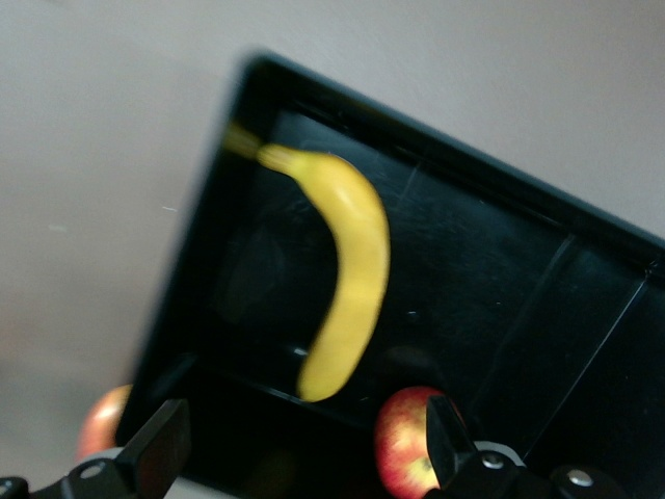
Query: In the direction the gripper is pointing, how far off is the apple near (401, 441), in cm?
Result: Around 11.2 cm.
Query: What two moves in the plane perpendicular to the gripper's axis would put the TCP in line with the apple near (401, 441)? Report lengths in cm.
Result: Right: 5.7 cm, down: 8.0 cm.
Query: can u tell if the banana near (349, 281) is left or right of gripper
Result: Right.
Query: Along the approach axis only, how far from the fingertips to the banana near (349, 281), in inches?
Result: Around 4.5 in.
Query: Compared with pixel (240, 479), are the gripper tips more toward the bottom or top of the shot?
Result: Top.
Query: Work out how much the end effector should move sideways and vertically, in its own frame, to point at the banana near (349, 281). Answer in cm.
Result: Right: 2.0 cm, up: 3.4 cm.
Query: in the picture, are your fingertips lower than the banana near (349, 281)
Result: Yes.
